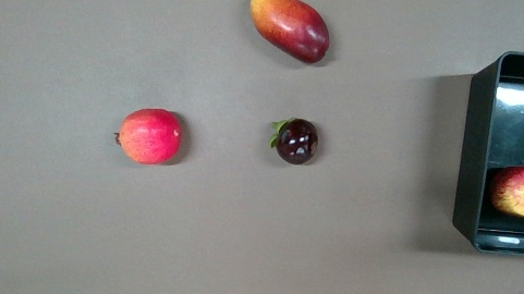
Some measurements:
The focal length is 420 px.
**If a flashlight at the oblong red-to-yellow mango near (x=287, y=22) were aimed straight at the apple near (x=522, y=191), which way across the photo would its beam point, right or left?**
right

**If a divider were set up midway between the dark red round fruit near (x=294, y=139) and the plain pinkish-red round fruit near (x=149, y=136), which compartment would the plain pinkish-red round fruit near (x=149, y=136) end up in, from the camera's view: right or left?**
left

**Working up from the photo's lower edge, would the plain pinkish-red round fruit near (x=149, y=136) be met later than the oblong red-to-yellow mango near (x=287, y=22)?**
no

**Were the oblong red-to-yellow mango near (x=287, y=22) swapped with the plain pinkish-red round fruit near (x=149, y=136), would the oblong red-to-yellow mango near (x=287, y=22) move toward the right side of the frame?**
no

